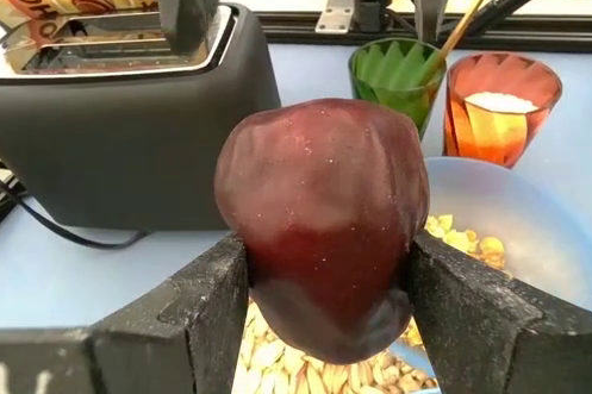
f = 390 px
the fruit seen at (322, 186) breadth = 4.6cm
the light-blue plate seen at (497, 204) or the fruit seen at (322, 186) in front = the fruit
